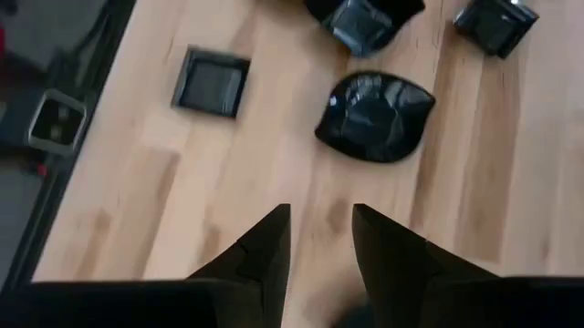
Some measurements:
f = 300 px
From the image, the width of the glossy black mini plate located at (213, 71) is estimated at 6.0 centimeters.
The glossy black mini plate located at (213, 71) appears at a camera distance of 28.1 centimeters.
